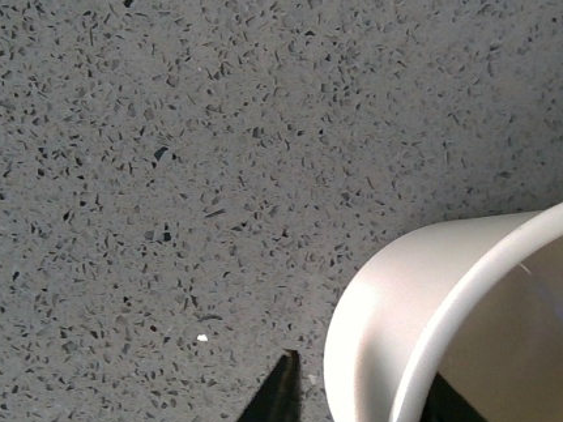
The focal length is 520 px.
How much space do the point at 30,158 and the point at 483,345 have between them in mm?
146

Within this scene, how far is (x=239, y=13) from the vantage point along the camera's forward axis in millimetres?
162

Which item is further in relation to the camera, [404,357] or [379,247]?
[379,247]

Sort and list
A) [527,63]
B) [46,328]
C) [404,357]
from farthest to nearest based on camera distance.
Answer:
1. [527,63]
2. [46,328]
3. [404,357]

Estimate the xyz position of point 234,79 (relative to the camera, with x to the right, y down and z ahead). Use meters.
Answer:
(-0.014, -0.039, 0.160)

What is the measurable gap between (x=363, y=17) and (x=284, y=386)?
0.403 feet

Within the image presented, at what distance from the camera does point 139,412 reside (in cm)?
15.0

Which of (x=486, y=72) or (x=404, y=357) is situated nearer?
(x=404, y=357)

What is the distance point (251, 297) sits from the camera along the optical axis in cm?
15.6

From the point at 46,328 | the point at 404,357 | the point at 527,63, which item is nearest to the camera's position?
the point at 404,357

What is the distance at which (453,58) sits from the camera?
0.167 metres

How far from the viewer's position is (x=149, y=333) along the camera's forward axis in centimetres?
15.2

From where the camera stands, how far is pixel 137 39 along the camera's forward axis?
0.158 m

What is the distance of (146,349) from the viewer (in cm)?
15.2

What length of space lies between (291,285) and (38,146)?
0.083 m

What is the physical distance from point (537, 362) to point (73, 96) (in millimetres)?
161

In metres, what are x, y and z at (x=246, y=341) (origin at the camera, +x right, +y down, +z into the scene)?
(-0.011, 0.039, 0.155)

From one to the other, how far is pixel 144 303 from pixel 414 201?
8.8cm

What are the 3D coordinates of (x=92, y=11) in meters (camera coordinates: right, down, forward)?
(-0.055, -0.058, 0.158)

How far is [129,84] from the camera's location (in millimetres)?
157

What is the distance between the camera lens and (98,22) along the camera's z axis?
0.518 ft

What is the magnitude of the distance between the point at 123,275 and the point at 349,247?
0.222 ft
